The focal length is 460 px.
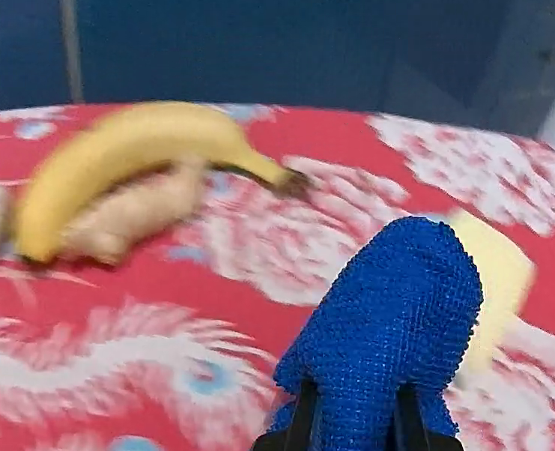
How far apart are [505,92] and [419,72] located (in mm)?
353

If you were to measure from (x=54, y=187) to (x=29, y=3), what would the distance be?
26.6 cm

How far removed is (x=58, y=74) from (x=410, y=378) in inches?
17.88

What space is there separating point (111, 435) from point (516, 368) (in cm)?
18.4

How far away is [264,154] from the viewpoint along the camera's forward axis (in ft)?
0.940

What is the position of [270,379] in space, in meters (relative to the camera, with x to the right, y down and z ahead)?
(-0.004, 0.063, 0.183)

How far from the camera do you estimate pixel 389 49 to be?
0.662m

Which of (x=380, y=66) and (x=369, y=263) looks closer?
(x=369, y=263)

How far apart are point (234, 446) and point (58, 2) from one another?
413mm

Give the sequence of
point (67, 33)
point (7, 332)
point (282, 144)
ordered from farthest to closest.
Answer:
point (67, 33) → point (282, 144) → point (7, 332)

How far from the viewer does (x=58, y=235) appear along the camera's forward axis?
0.676ft

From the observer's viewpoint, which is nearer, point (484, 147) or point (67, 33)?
point (484, 147)

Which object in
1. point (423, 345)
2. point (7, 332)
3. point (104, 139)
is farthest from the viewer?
point (104, 139)

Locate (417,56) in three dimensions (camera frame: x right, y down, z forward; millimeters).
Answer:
(221, -286, 708)

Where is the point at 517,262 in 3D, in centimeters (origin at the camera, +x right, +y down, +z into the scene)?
(12.5, 1.8, 21.9)

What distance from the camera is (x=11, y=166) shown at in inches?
10.56

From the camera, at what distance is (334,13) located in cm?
56.1

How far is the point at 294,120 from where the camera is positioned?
0.317 metres

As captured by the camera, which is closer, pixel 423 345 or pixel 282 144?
pixel 423 345

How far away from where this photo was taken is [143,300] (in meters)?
0.206

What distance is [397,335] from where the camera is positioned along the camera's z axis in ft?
0.345

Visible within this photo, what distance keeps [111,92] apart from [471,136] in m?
0.370

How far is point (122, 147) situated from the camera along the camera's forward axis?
24.1 centimetres
